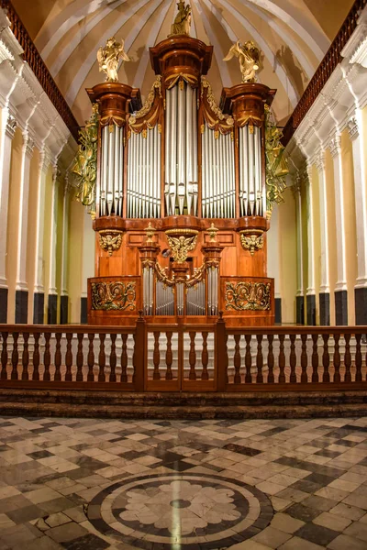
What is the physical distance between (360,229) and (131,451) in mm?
5285

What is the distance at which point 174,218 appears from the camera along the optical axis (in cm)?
805

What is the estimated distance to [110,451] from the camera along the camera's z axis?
3.30 metres

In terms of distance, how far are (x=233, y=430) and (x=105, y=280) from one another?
4.21 meters

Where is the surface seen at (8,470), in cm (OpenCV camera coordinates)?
(-111, 124, 289)

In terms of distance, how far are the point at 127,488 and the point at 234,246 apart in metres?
6.09

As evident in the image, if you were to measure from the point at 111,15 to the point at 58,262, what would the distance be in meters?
5.75

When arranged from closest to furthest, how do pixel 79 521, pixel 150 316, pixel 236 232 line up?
pixel 79 521, pixel 150 316, pixel 236 232

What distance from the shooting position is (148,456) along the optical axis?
10.5 feet

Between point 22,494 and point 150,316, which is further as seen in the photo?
point 150,316

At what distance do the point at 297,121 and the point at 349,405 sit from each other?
7.08 metres

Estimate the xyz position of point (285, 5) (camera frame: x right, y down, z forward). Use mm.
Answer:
(2062, -5429, 9195)

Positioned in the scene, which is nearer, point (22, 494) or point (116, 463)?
point (22, 494)

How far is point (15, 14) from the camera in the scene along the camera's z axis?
7.05m

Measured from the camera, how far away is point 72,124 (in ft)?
33.7

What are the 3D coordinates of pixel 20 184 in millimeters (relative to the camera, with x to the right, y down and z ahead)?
(-2838, -1575, 7949)

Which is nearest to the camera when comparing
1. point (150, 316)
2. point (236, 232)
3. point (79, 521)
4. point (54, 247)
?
point (79, 521)

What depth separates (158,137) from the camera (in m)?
8.62

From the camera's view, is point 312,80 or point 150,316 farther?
point 312,80

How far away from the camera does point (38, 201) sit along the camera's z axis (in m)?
8.91

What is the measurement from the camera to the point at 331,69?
25.8ft

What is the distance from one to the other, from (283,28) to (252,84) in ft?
7.87

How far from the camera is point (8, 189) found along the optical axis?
7.39 metres
